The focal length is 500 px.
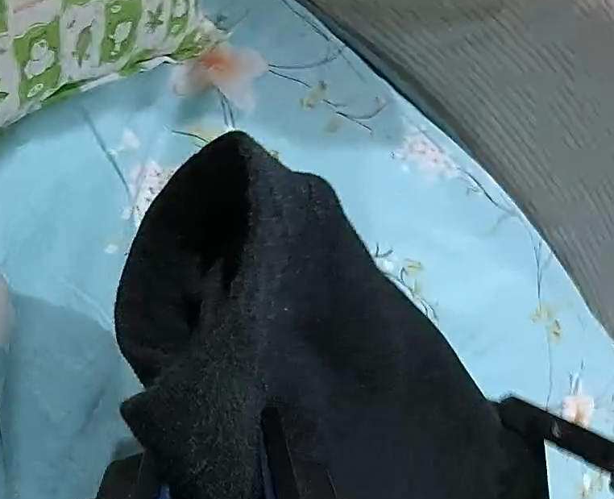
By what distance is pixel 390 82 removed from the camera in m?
0.521

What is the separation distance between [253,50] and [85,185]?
0.759 ft

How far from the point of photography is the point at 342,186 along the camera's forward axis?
41.8cm

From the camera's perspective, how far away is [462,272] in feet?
1.539

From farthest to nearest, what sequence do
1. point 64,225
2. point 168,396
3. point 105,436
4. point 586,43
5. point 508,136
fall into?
point 508,136 → point 586,43 → point 64,225 → point 105,436 → point 168,396

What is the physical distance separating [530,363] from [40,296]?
0.487 meters

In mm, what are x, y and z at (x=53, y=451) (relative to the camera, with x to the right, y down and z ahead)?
(-111, 90, 187)

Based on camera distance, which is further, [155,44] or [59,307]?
[155,44]

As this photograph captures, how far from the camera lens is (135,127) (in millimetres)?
300

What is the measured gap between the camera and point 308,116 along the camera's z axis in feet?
1.397

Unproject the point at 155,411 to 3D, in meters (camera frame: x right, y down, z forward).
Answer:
(-0.031, 0.034, 0.097)

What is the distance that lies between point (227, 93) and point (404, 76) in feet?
0.752

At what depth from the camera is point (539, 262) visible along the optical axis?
0.549m

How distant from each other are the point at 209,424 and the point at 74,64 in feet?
0.783

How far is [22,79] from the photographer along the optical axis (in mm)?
216

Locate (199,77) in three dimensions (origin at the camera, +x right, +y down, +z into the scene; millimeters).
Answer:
(-80, -136, 368)

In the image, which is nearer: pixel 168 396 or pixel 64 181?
pixel 168 396

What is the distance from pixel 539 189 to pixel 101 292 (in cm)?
50.8

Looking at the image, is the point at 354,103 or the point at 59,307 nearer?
the point at 59,307

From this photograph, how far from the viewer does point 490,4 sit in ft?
1.440

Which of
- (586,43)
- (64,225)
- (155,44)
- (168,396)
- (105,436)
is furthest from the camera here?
(586,43)

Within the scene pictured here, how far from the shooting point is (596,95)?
45.9cm

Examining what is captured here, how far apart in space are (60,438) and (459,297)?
0.368m
